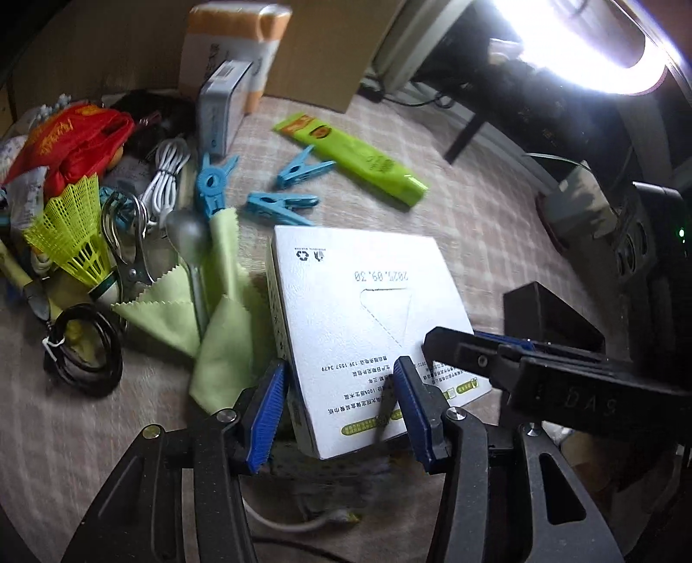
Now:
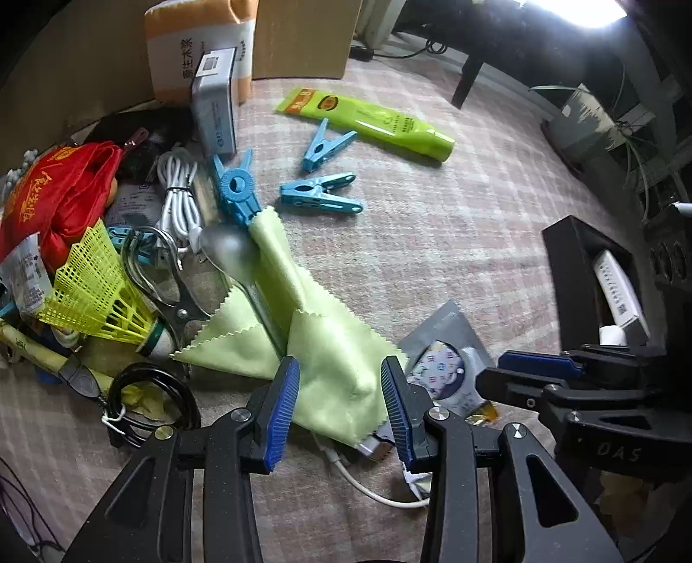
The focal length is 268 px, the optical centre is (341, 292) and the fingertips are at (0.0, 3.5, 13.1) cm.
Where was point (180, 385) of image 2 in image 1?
[114, 336]
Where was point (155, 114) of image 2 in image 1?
[173, 103]
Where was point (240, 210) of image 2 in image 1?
[207, 204]
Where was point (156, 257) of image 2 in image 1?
[131, 224]
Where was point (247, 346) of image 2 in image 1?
[174, 318]
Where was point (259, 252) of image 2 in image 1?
[211, 244]
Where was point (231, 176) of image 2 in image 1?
[210, 173]
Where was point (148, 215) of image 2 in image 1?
[137, 187]
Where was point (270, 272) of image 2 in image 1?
[215, 263]
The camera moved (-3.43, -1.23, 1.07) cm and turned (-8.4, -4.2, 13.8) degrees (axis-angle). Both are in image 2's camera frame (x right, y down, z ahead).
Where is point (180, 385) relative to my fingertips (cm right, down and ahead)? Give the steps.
In image 1: (114, 336)
Lens distortion: too large to triangulate
Depth ≈ 11.9 cm
Right of the camera ≈ -8.7 cm
Down from the camera ≈ 5.0 cm
From the fingertips = (right, down, depth) − fingertips = (-8.7, 5.0, 11.9) − (0.0, 3.5, 13.1) = (-8.7, 1.5, -1.2) cm
Between the fingers? no
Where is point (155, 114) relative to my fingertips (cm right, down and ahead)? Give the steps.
In image 1: (173, 103)
Lens distortion: too large to triangulate
Depth ≈ 14.8 cm
Right of the camera ≈ -15.9 cm
Down from the camera ≈ -15.2 cm
From the fingertips = (right, down, depth) − fingertips = (-15.9, -15.2, 14.8) − (0.0, 3.5, 13.1) = (-15.9, -18.7, 1.7) cm
Between the fingers? no
